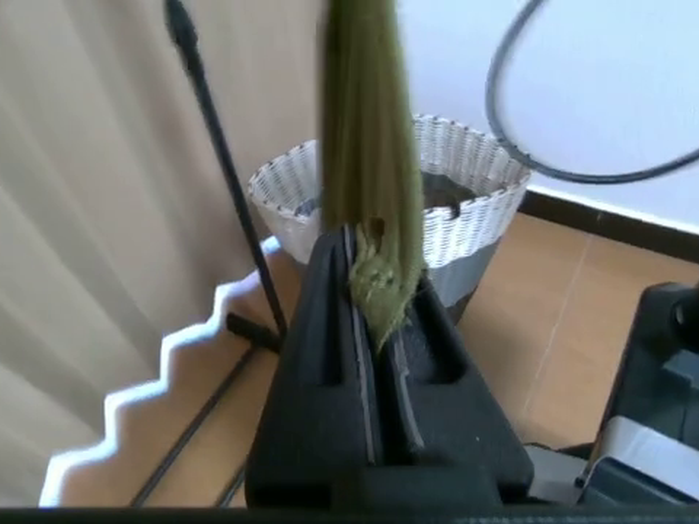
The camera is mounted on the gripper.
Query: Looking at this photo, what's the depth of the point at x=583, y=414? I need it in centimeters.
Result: 100.5 cm from the camera.
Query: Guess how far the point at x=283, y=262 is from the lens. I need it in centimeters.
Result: Its depth is about 135.9 cm.
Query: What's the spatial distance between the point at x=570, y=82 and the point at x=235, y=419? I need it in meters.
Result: roughly 1.130 m
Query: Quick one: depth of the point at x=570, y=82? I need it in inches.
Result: Somewhere near 46.3 in.
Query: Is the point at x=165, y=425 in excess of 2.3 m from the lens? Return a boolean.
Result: false
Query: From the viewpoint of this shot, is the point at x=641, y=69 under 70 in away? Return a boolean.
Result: true
